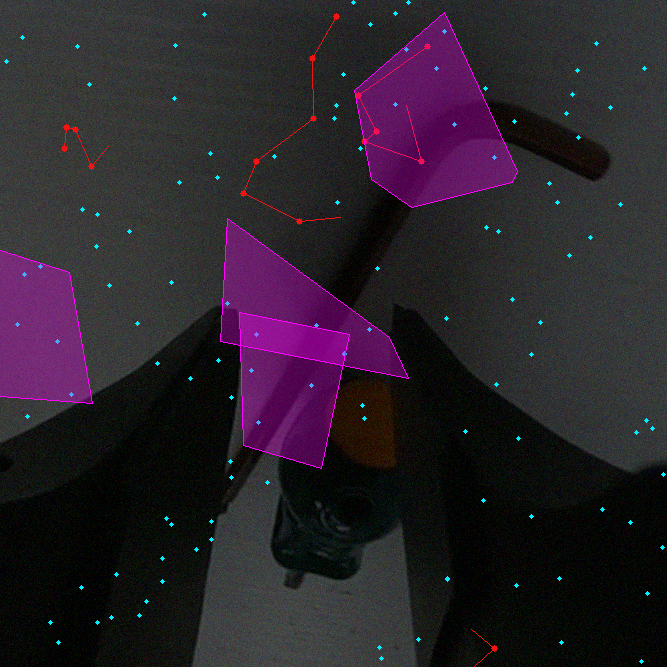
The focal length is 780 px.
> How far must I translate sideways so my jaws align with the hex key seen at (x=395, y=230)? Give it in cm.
1.6 centimeters right
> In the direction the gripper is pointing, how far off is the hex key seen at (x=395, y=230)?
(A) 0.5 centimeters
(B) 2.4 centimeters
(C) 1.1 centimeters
B
